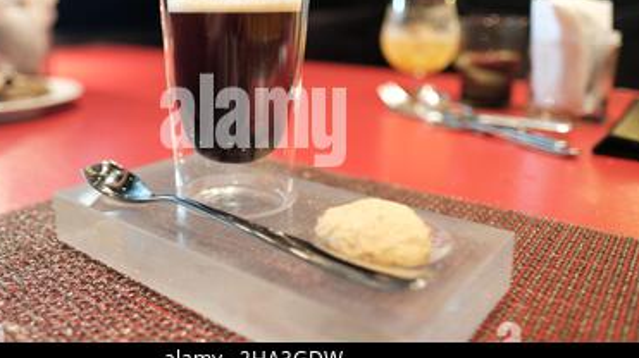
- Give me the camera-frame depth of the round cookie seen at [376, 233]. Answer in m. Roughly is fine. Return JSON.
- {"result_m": 0.28}
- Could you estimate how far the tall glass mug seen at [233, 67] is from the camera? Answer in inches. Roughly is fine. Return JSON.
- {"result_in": 13}
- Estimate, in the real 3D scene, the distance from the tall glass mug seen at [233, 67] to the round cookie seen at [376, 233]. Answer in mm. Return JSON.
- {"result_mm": 104}
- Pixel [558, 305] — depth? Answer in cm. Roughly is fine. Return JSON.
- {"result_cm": 28}
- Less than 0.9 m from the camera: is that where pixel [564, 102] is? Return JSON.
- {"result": true}
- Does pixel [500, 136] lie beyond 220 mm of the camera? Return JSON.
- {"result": true}
